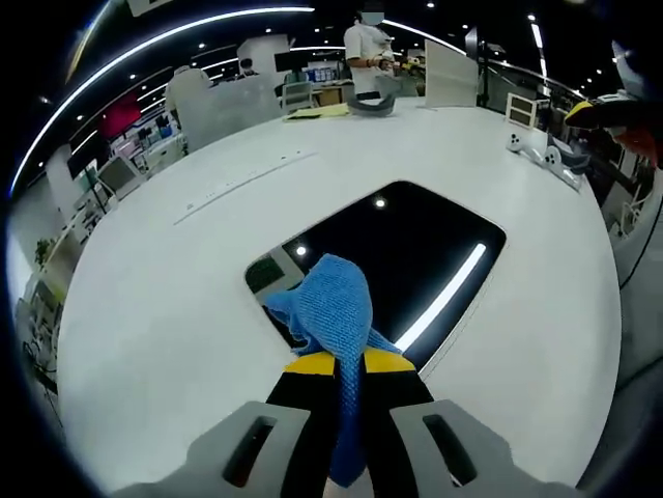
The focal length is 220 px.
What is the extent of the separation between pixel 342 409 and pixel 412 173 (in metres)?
0.306

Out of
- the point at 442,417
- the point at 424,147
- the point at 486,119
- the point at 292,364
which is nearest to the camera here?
the point at 442,417

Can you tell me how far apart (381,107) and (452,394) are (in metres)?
0.754

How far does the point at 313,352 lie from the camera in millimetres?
110

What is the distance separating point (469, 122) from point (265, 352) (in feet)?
2.952

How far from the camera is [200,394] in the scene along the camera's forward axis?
0.110m

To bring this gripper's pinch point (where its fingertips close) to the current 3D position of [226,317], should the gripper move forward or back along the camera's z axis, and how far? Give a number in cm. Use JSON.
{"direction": "forward", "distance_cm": 3.4}

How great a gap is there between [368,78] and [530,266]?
1541 millimetres

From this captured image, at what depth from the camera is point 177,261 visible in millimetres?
212

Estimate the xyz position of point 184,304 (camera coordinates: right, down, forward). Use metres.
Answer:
(-0.155, 0.049, 0.169)

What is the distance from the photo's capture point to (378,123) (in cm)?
53.9

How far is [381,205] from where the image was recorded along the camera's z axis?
0.236m

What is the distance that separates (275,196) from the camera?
0.284 m

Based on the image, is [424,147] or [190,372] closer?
[190,372]

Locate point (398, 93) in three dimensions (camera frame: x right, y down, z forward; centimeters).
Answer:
(38.1, -112.0, 120.0)

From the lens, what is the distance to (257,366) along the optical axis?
0.424 ft

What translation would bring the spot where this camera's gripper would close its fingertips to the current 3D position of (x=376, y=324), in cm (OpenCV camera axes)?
(2.5, -0.3, 1.8)

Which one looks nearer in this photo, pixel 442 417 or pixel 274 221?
pixel 442 417

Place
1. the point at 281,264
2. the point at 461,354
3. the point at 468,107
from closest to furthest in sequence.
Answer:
1. the point at 461,354
2. the point at 281,264
3. the point at 468,107

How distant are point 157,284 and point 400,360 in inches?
10.50

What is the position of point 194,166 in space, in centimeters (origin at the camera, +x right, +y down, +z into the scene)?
(-44.1, -25.7, 49.6)

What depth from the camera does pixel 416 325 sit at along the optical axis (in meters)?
0.138

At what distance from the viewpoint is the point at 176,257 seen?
0.713 ft

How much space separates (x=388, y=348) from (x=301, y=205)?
19.7cm

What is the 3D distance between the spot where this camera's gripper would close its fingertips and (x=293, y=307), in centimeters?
3.5

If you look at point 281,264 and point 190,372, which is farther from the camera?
point 281,264

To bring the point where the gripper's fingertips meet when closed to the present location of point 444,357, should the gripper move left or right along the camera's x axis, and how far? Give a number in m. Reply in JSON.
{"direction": "right", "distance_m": 0.069}
